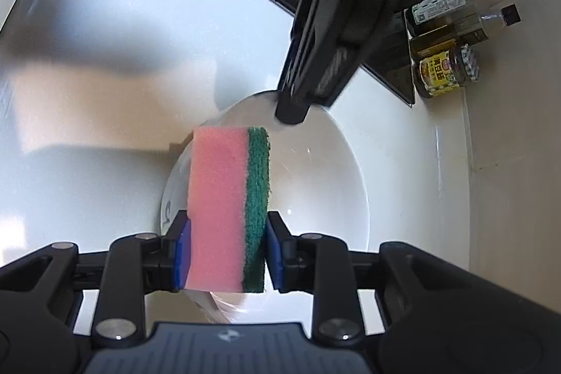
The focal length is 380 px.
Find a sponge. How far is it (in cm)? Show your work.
Pixel: (228, 188)
Edges: (224, 291), (231, 127)
Size in pixels = √((231 − 224)² + (291 − 127)²) = 164 px
Actual size ≈ 5.8 cm
Distance from the camera = focal length × actual size ÷ size in pixels = 380 × 5.8 ÷ 164 = 13.4 cm
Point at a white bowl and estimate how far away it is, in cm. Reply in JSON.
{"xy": [316, 181], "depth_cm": 29.7}
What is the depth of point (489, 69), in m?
0.53
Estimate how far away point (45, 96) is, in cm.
21.6
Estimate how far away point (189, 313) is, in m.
0.25
